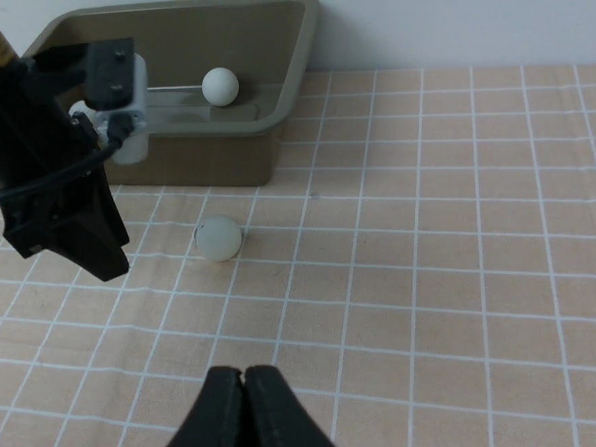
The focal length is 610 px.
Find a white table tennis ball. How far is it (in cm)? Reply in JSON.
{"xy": [217, 233], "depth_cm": 50.1}
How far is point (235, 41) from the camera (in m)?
0.66
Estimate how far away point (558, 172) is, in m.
0.51
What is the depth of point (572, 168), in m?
0.51
